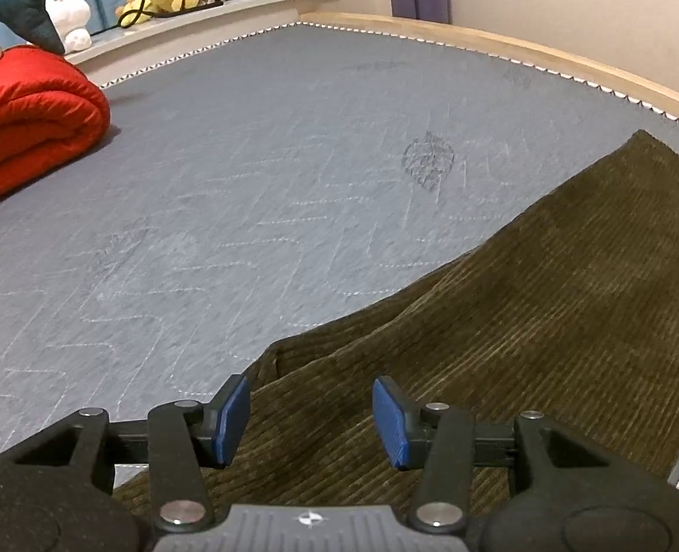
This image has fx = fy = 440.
Measured from the camera, pixel column 432, row 11 is 1.335 m away.
Pixel column 68, row 44 is at a depth of 1.045 m.
Pixel column 27, row 86 has a depth from the camera of 0.601 m.
Pixel column 567, row 62 is at a depth of 0.840 m.
Of pixel column 456, row 3 and pixel column 206, row 184, the one nearer the lens is pixel column 206, row 184.
From the viewpoint of this photo, pixel column 540, row 435 is 0.086 m away.
